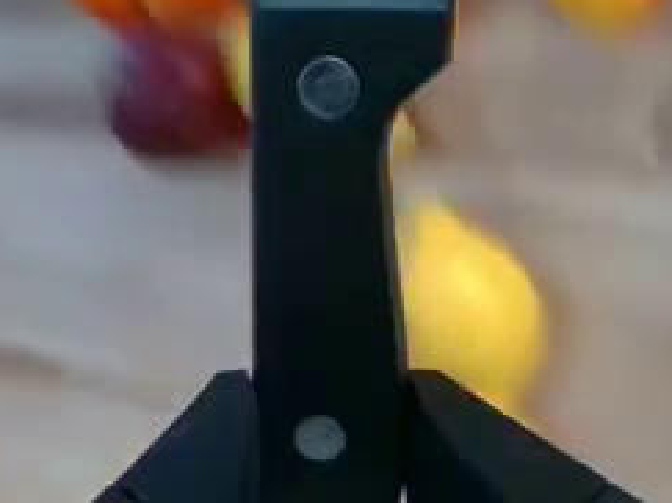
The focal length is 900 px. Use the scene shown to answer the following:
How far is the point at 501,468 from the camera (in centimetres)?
7.9

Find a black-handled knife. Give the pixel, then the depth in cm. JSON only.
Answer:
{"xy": [327, 111], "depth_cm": 9.0}

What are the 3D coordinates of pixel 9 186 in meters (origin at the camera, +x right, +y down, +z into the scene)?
(-0.137, -0.027, 0.365)

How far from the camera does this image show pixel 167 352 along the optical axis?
0.325 metres

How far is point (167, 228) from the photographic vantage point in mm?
329

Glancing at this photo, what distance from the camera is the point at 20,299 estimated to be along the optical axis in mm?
358

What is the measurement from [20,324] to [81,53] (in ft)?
0.371

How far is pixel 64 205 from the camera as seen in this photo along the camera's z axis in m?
0.352

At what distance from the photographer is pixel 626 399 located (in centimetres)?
25.8

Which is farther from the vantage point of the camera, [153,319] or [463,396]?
[153,319]

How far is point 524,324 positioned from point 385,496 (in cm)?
14.9

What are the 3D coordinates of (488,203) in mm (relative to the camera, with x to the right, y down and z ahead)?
(46, -15, 279)

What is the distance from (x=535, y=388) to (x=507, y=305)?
38mm

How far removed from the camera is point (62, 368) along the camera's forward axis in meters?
0.347

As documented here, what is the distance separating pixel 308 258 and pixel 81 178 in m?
0.273

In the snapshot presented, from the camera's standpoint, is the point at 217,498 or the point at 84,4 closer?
the point at 217,498

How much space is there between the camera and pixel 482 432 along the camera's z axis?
88 millimetres

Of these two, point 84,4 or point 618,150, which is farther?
point 84,4
